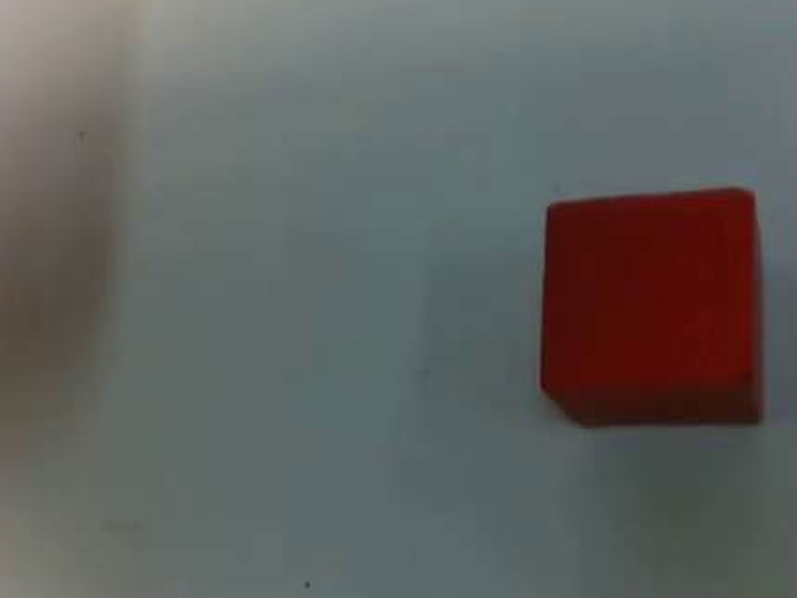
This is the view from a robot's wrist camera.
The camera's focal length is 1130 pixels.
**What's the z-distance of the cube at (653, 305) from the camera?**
0.276 m from the camera.

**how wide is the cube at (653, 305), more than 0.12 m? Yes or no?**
No

